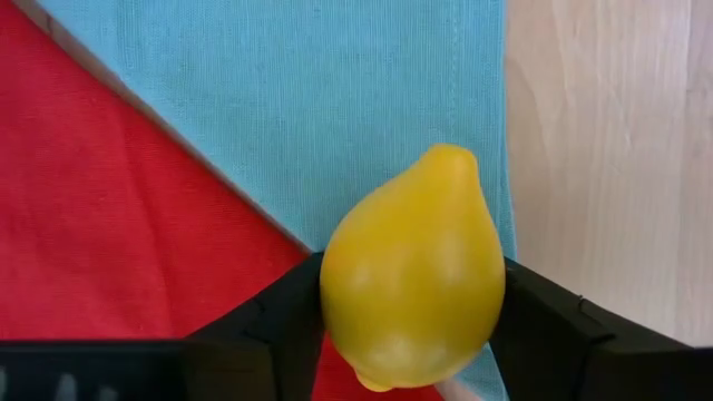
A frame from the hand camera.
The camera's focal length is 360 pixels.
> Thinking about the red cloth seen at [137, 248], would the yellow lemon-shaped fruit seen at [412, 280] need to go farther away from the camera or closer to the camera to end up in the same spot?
Farther.
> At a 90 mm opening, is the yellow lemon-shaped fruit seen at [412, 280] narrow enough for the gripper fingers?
Yes.
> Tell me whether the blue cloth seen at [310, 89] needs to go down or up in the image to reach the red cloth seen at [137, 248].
Down.
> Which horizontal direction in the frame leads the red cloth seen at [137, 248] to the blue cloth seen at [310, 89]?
Right.
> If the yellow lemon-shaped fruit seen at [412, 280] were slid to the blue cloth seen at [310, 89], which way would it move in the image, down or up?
Up.
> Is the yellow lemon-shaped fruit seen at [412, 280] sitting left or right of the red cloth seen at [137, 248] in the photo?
Right.
